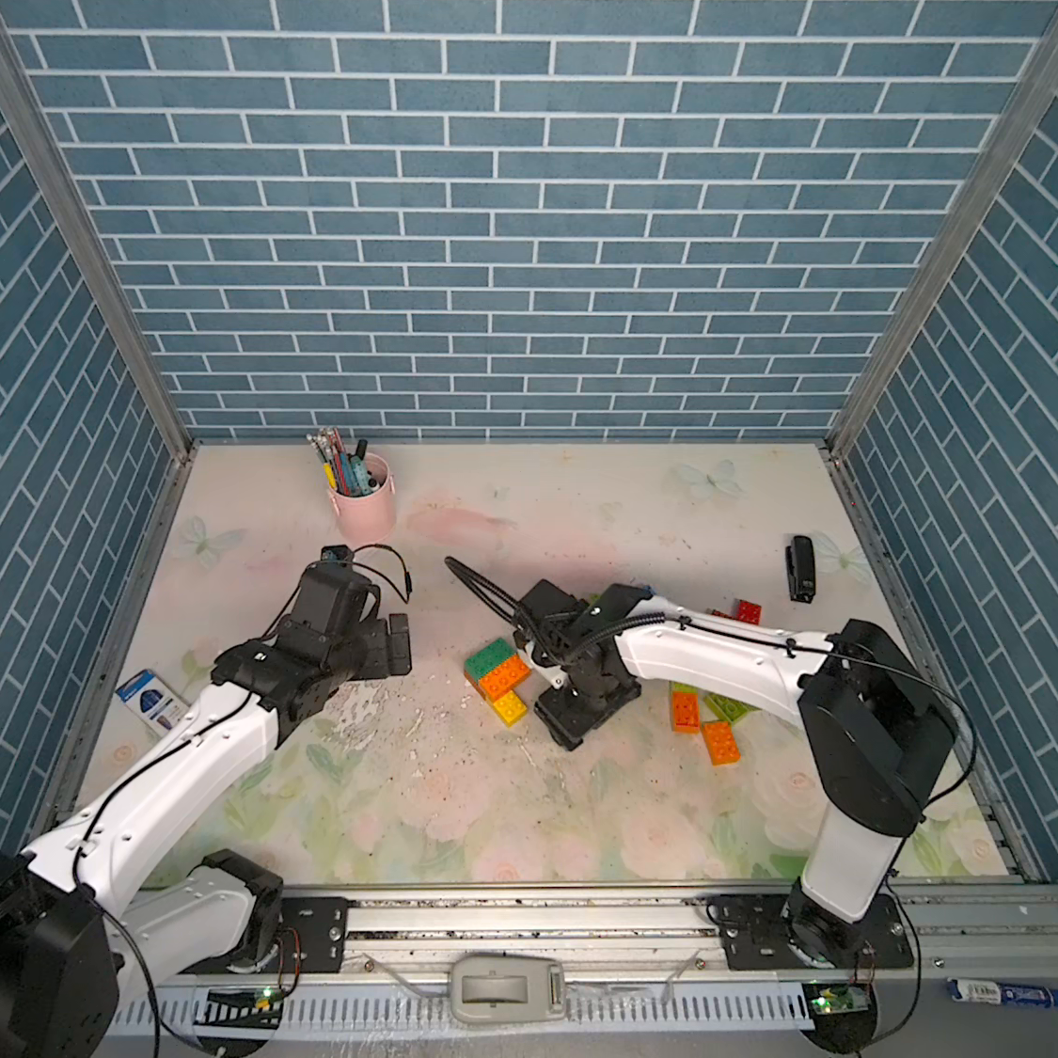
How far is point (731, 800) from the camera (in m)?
0.854
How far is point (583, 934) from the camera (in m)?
0.769
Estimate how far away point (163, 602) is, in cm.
103.3
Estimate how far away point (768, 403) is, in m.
1.213
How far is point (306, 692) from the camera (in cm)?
58.5
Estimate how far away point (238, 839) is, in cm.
82.1
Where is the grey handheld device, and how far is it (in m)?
(485, 990), 0.699 m
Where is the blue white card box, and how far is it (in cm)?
(132, 686), 92.3 cm
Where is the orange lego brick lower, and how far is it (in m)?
(686, 712), 0.908 m
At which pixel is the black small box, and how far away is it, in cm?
(797, 560), 104.4 cm
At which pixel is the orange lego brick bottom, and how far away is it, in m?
(722, 747), 0.873 m
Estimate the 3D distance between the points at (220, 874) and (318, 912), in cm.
16.3
